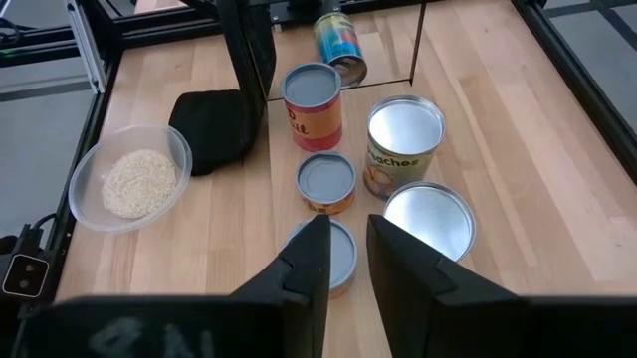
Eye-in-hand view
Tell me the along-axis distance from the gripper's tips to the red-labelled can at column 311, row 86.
around 26.4 cm
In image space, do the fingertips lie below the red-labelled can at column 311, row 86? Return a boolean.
true
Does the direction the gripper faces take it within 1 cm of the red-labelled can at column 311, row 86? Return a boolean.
false
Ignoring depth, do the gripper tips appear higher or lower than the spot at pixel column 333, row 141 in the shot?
lower
